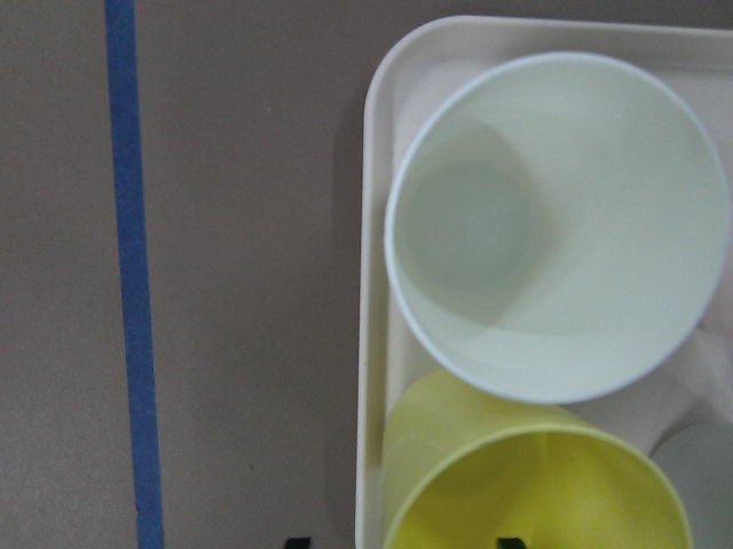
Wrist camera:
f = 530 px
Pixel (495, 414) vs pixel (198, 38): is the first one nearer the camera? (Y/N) Y.
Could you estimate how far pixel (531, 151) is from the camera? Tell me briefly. Maybe 179 millimetres.
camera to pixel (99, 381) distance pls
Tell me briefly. Pixel (99, 381) sits about 197 millimetres away.
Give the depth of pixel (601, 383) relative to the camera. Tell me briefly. Looks like 123 millimetres.
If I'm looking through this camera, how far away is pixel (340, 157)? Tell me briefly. Maybe 194 millimetres.
